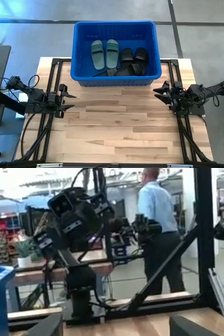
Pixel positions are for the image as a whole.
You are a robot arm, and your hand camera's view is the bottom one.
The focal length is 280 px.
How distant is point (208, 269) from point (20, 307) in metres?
1.464

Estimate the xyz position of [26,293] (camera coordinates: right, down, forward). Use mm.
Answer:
(-707, 335, 2202)

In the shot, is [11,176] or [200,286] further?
[11,176]

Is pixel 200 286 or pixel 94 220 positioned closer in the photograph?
pixel 94 220

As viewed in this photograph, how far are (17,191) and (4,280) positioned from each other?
5529 millimetres

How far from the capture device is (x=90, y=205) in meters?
0.620

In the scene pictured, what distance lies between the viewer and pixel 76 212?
61.6 cm

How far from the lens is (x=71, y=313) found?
2.565 ft

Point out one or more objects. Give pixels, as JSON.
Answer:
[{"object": "person", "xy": [157, 218]}]

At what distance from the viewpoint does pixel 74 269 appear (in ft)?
2.477

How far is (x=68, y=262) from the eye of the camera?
2.378ft

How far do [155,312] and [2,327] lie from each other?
43.7 centimetres

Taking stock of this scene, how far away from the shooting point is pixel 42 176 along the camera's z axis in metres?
5.620

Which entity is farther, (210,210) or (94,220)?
(210,210)

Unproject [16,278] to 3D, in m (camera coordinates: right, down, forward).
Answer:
(-0.616, 0.171, 1.736)

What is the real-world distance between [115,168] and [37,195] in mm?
1664

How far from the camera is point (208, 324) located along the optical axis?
2.204 ft

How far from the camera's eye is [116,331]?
2.228ft
